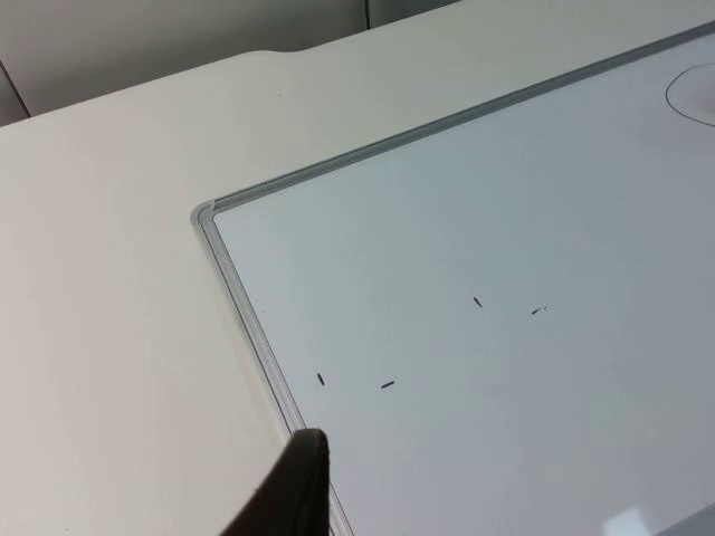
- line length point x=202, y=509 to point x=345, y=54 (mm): 497
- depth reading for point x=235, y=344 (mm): 477
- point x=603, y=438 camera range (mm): 403
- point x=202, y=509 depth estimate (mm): 400
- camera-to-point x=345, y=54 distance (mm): 722
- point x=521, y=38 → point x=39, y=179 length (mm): 488
